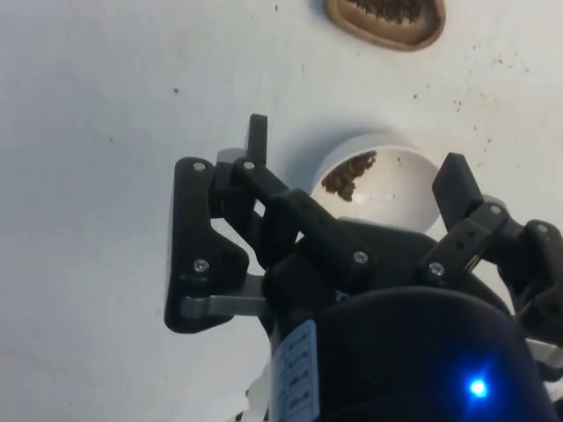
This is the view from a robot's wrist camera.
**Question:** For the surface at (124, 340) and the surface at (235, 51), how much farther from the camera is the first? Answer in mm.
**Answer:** Approx. 213 millimeters.

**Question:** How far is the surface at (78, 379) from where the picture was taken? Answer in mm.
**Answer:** Approx. 669 millimeters.

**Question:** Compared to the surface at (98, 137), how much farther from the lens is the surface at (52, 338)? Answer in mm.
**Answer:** Approx. 162 millimeters.

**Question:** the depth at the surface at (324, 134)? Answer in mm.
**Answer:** Approx. 469 millimeters.

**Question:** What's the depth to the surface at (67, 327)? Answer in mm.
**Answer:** Approx. 606 millimeters.

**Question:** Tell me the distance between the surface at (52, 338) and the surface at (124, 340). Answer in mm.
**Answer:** Approx. 79 millimeters.

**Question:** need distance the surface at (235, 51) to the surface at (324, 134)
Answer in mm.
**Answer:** Approx. 106 millimeters.

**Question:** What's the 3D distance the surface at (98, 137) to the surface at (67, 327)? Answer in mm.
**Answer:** Approx. 258 millimeters.

